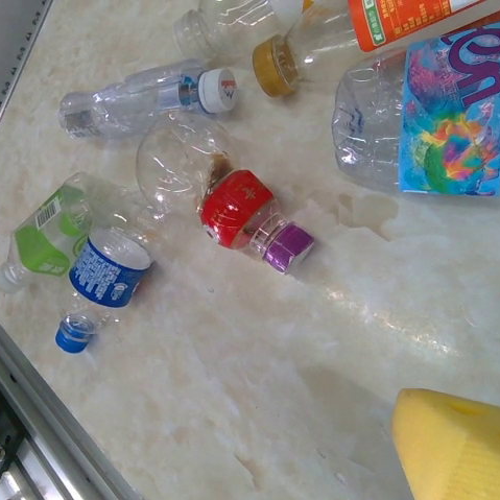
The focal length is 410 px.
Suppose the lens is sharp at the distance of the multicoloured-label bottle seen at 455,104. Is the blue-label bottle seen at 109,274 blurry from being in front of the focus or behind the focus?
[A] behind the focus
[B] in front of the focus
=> [A] behind the focus
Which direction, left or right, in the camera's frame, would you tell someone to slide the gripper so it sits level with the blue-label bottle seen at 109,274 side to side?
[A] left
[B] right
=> [A] left
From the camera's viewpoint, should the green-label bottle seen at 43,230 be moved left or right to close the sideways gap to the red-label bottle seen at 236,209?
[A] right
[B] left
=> [A] right
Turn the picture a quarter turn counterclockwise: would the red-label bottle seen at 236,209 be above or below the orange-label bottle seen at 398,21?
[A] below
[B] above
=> [A] below
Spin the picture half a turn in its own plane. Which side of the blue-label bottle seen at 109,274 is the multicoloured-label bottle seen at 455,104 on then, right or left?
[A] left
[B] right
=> [A] left
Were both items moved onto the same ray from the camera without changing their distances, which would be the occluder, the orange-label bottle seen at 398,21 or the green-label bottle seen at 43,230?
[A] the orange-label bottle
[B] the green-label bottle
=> [A] the orange-label bottle
